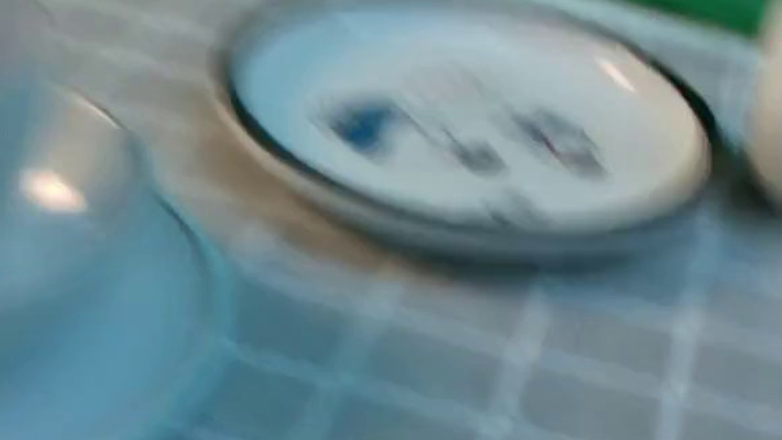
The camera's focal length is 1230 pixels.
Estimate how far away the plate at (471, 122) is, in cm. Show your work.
Actual span ≈ 17.7 cm
Opposite edges: (216, 78), (711, 170)
Span in the image = √((711 - 216)² + (170 - 78)²) = 503 px
Depth = focal length · actual span / span in the image = 1230 · 17.7 / 503 = 43.3 cm
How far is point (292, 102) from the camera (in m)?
0.449
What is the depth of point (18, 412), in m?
0.311
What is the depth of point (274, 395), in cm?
34.3
